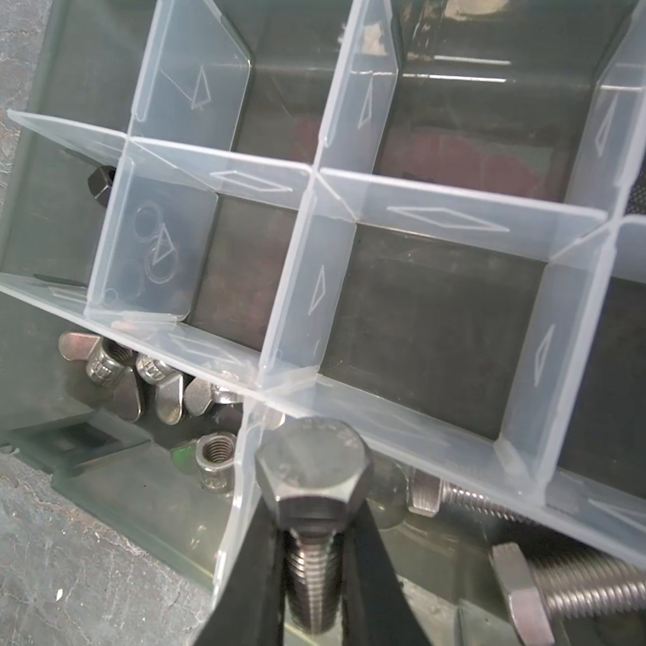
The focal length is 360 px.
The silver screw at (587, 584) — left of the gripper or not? No
